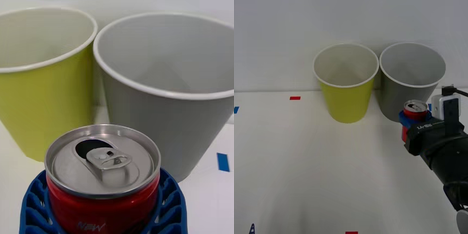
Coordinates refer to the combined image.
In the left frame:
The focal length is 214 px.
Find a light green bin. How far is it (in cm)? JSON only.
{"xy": [26, 79], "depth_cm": 24.8}
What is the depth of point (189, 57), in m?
0.346
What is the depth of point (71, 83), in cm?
28.7
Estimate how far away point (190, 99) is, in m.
0.193
